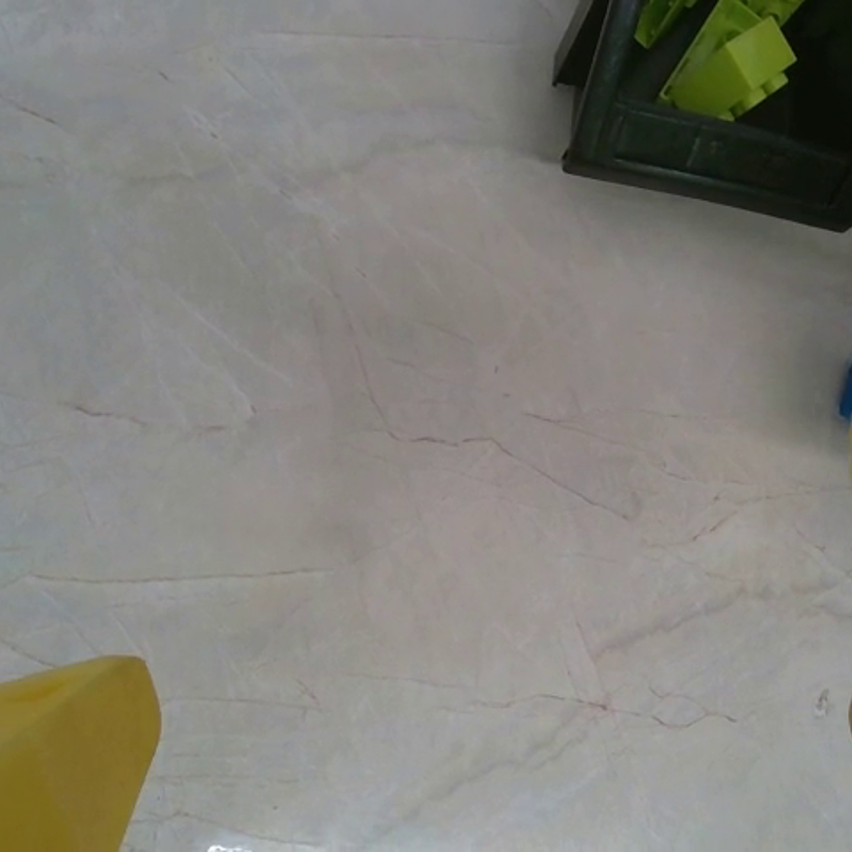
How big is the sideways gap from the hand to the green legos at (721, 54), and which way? 8.0 cm to the right, more or less.
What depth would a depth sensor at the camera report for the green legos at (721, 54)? Estimated at 24.7 cm.
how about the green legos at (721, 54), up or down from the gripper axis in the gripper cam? The gripper should go up.
